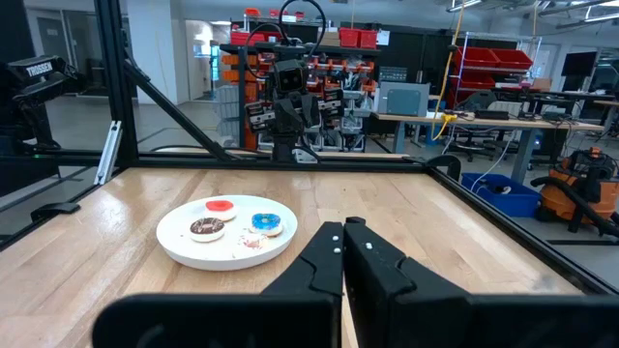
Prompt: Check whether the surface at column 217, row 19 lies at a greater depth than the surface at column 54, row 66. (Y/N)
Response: Y

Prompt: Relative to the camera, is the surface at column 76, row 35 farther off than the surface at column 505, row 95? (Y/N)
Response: Y

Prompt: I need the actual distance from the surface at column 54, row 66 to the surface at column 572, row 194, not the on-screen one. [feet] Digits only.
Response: 9.3

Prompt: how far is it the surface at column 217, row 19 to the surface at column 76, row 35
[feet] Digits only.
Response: 6.1

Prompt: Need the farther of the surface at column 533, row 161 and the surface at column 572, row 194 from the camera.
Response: surface at column 533, row 161

